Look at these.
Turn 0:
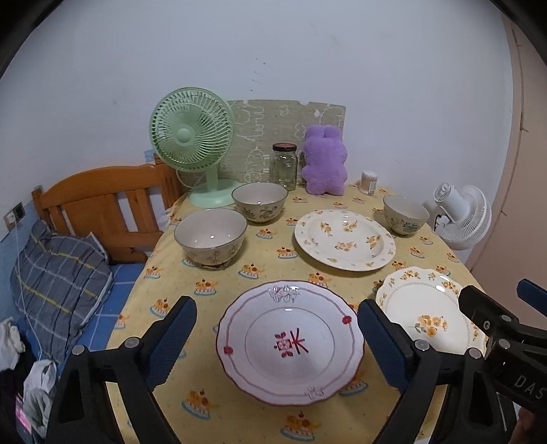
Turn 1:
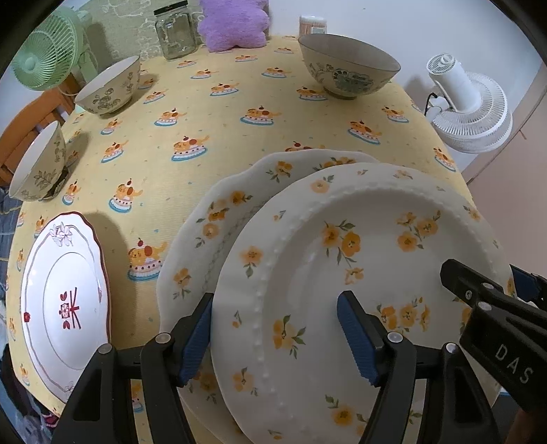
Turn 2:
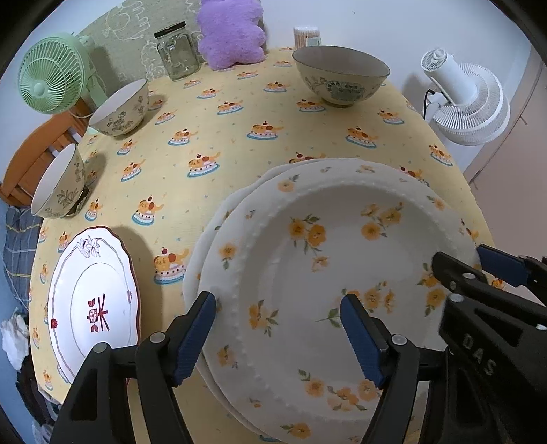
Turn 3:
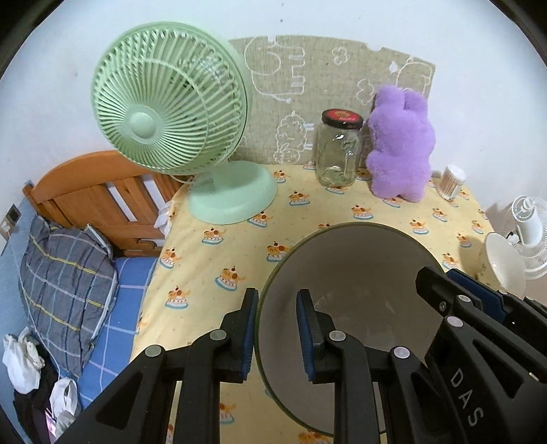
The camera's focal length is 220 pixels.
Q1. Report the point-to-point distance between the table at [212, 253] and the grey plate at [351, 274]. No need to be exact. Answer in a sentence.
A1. Going straight from the table at [212, 253] to the grey plate at [351, 274] covers 23 centimetres.

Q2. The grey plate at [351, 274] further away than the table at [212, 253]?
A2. no

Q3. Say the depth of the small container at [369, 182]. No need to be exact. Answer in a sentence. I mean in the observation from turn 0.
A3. The small container at [369, 182] lies at roughly 64 centimetres from the camera.

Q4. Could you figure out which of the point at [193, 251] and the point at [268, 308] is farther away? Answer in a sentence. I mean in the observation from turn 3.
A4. Comparing the point at [268, 308] and the point at [193, 251], the more distant object is the point at [193, 251].

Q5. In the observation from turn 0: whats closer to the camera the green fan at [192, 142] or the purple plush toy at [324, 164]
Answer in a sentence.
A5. Between the green fan at [192, 142] and the purple plush toy at [324, 164], the one more in the foreground is the green fan.

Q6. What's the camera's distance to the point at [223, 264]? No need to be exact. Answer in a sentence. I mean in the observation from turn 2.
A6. The point at [223, 264] lies at roughly 13 centimetres from the camera.

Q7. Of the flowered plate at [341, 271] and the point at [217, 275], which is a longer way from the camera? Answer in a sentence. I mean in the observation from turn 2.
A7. From the camera's viewpoint, the farther of the flowered plate at [341, 271] and the point at [217, 275] is the flowered plate at [341, 271].

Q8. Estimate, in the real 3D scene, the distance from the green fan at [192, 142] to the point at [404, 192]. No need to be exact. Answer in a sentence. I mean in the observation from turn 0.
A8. The distance from the green fan at [192, 142] to the point at [404, 192] is 80 centimetres.

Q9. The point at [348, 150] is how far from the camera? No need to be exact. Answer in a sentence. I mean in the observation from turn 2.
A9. The distance from the camera to the point at [348, 150] is 22 centimetres.

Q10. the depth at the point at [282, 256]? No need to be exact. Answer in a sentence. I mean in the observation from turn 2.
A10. Seen from the camera, the point at [282, 256] lies at a depth of 15 centimetres.

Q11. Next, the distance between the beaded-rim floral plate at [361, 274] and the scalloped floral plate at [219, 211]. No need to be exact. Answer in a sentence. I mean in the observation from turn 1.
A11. The distance from the beaded-rim floral plate at [361, 274] to the scalloped floral plate at [219, 211] is 10 centimetres.

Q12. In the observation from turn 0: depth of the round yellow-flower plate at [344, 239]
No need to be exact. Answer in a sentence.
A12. The estimated depth of the round yellow-flower plate at [344, 239] from the camera is 44 centimetres.

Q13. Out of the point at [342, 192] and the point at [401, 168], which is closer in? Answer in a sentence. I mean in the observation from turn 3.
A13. Comparing the point at [342, 192] and the point at [401, 168], the smaller distance from the camera belongs to the point at [401, 168].

